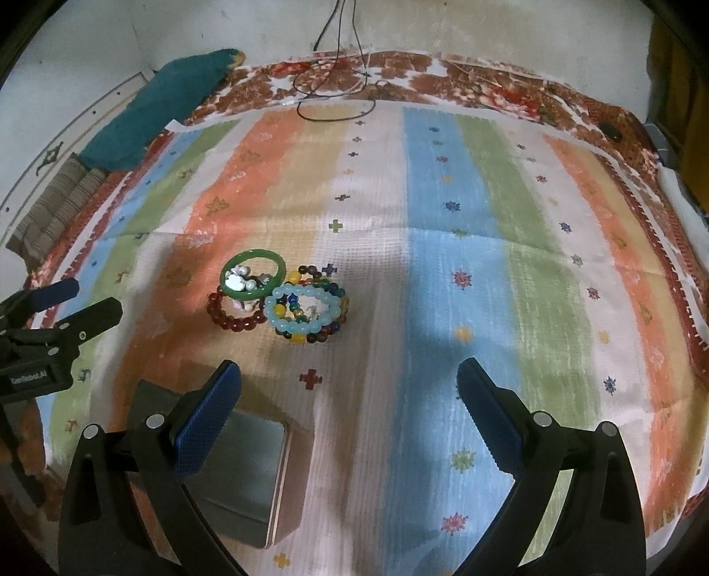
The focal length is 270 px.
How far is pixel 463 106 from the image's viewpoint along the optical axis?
517 mm

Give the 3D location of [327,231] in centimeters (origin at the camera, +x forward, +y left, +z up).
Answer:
(31.6, 3.1, 6.9)

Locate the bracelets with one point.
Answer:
(283,301)

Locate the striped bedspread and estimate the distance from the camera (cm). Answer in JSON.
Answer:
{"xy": [443, 212], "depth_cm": 32.3}

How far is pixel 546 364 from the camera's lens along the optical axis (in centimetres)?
21.6

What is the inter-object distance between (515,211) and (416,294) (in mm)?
208

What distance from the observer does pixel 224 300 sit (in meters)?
0.279

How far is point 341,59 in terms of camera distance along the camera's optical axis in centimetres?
64.8

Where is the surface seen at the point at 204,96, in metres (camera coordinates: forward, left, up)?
(0.634, 0.497, 0.643)

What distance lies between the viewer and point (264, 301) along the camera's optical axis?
26.6 cm

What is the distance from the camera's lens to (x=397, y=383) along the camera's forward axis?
218mm

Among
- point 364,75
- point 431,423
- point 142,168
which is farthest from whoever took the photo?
point 364,75

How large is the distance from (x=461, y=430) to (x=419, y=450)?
0.128 feet

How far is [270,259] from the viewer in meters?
0.302

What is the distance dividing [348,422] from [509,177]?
1.391 ft

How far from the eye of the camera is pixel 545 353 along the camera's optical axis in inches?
8.73

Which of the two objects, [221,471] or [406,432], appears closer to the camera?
[221,471]

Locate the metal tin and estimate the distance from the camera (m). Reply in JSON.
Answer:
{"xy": [239, 478], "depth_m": 0.130}

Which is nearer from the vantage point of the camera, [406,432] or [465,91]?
[406,432]

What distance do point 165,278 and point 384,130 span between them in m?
0.442
